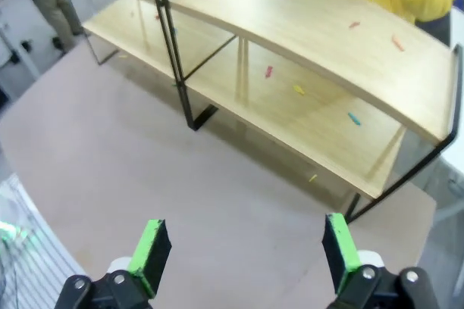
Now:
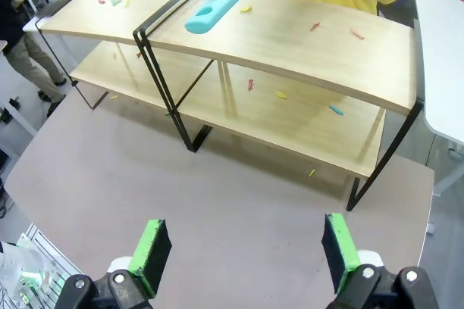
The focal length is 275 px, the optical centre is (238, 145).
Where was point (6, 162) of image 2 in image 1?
[4, 104]
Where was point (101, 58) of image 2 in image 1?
[118, 13]
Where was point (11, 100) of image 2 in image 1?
[24, 42]
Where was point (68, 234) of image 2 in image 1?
[48, 190]
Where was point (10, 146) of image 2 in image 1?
[12, 89]
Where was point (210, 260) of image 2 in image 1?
[188, 248]
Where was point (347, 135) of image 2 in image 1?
[360, 148]
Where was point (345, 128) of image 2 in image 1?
[359, 140]
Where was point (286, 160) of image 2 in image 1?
[289, 158]
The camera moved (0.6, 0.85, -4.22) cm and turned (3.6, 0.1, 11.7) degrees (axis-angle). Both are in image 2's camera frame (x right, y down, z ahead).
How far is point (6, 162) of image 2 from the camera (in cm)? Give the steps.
Match in image 1: (4, 104)
Lens distortion: too large to triangulate
Estimated depth ~ 162.4 cm
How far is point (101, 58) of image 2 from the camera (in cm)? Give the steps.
Match in image 1: (118, 13)
Lens distortion: too large to triangulate
Estimated depth ~ 69.5 cm
